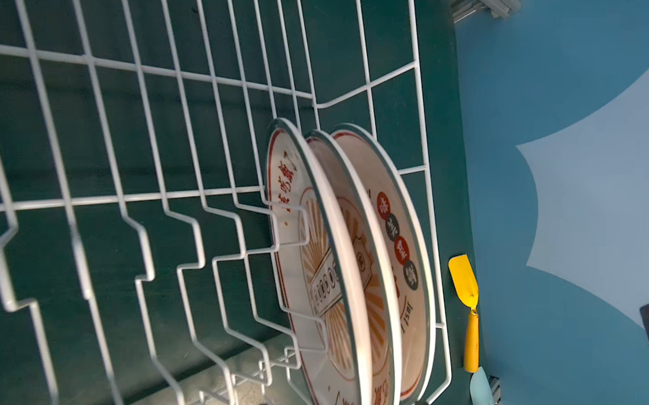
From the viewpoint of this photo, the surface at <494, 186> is 58.1 cm away.
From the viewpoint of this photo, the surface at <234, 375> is 24.9 cm away.
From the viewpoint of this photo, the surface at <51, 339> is 18.7 cm away.
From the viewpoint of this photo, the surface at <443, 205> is 51.3 cm away.
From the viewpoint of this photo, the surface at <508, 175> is 56.1 cm away.
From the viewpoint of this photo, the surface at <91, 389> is 19.5 cm away.
